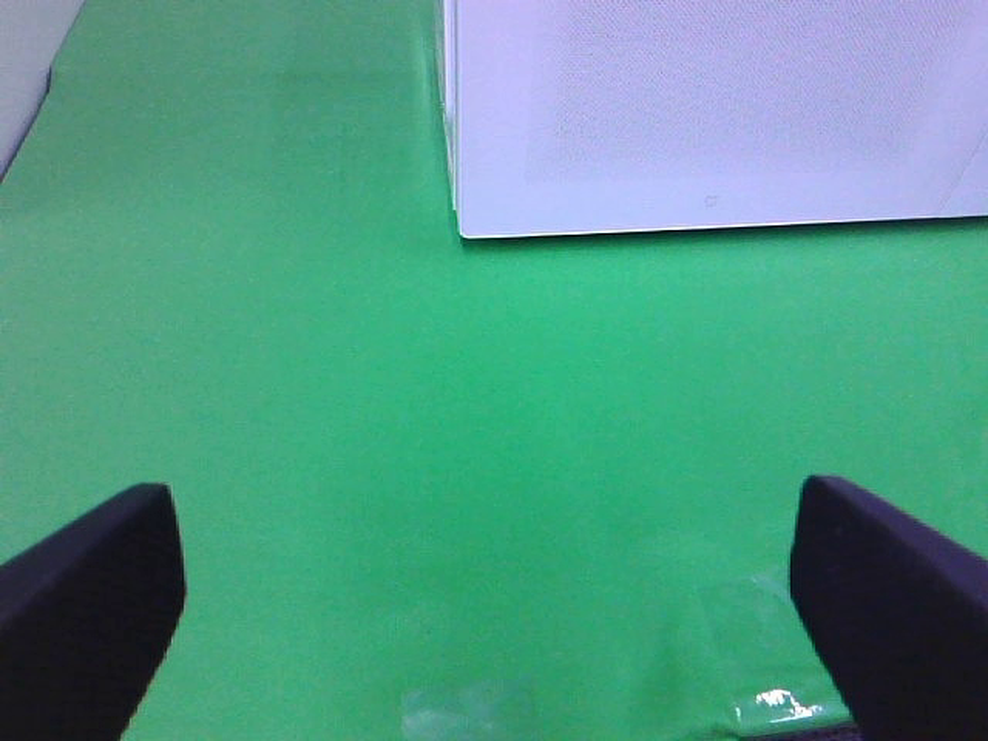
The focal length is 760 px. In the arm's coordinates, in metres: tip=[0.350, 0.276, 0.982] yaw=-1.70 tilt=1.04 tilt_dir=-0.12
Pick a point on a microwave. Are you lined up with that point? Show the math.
Microwave: at (710, 116)
Where the gripper would land if it went straight down: below the image
Offset right in the image ≈ 0.146 m
Offset up in the image ≈ 0.379 m
Image right, in the arm's axes = (cos(yaw), sin(yaw)) = (cos(-1.70), sin(-1.70)) = (-0.129, -0.992)
Image up, in the arm's axes = (-sin(yaw), cos(yaw)) = (0.992, -0.129)
Move = offset right × image right + offset up × image up = 0.146 × (-0.129, -0.992) + 0.379 × (0.992, -0.129) = (0.357, -0.194) m
New position = tip + move = (0.350, 0.276) + (0.357, -0.194) = (0.707, 0.082) m
Length of the move = √(0.357² + (-0.194)²) = 0.406 m
Lined up (within 0.02 m)? 0.406 ≥ 0.02, so no
